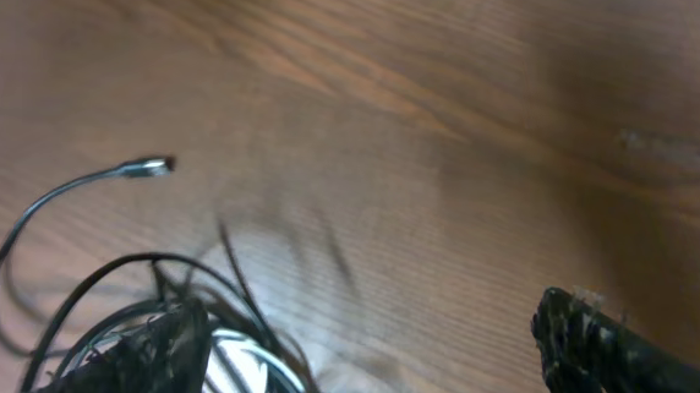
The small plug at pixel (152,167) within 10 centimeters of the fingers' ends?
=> No
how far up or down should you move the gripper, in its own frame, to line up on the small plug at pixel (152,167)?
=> Down 3.5 centimeters
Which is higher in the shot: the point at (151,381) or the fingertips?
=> The fingertips
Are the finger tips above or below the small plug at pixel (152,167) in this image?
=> Below
